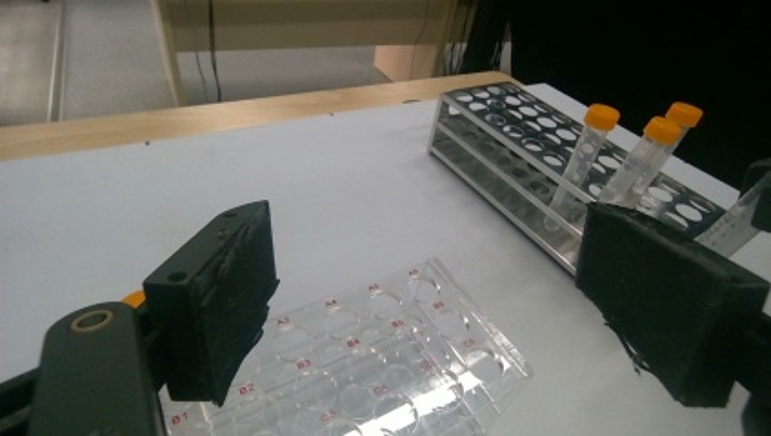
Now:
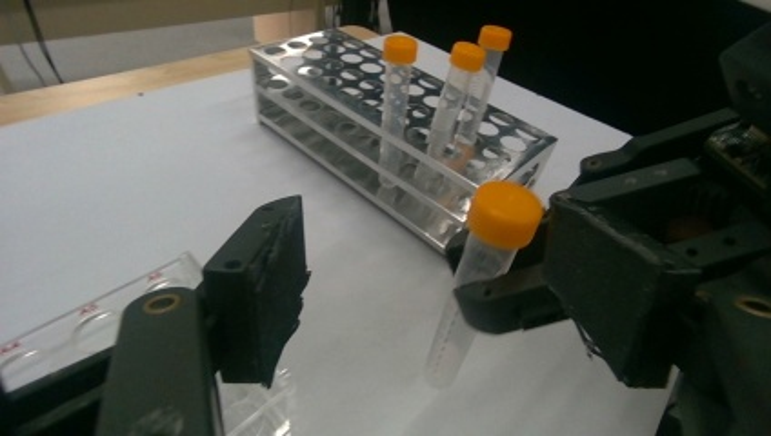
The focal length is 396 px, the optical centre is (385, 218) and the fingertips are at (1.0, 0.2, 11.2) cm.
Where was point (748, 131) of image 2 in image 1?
out of view
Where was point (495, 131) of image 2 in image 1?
[669, 198]
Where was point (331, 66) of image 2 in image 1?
[512, 116]
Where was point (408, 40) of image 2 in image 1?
[609, 110]
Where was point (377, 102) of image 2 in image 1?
[557, 155]
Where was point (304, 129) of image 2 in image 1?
[478, 167]
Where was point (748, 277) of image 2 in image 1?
out of view
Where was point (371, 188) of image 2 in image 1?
[533, 226]
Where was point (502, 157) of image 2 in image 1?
[679, 223]
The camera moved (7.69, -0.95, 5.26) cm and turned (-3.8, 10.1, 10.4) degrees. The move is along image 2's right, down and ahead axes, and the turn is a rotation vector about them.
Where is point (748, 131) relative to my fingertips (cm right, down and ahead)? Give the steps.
In image 1: out of view, so can't triangulate
Depth ~ 13.5 cm
Right of the camera = (x - centre x) * depth / focal length = (748 - 385) * 13.5 / 396 = 12.4 cm
Down from the camera = (y - centre y) * depth / focal length = (131 - 218) * 13.5 / 396 = -3.0 cm
From the fingertips = (right, down, depth) - fingertips = (12.4, -3.0, 13.5) - (1.0, 0.2, 11.2) = (11.4, -3.2, 2.3) cm
Between the fingers? no
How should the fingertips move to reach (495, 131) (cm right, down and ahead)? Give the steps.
In image 1: (669, 198)
Lens distortion: small
Without the rotation = (669, 198) rotated by (3.8, -10.1, -10.4) degrees = (567, 134)
Disparity in x = 567 - 495 = 72 px
Pixels from centre = 567 - 385 = 182 px
Depth = (focal length * move right - pixels from centre * move ahead) / disparity = (396 * 7.69 - 182 * 5.26) / 72 = (3045.24 - 957.32) / 72 = 2087.92 / 72 = 29.0 cm
Right of the camera = (x - centre x) * depth / focal length = (495 - 385) * 29.0 / 396 = 8.1 cm
Down from the camera = (y - centre y) * depth / focal length = (131 - 218) * 29.0 / 396 = -6.4 cm
From the fingertips = (right, down, depth) - fingertips = (8.1, -6.4, 29.0) - (1.0, 0.2, 11.2) = (7.1, -6.6, 17.8) cm
Between the fingers? no
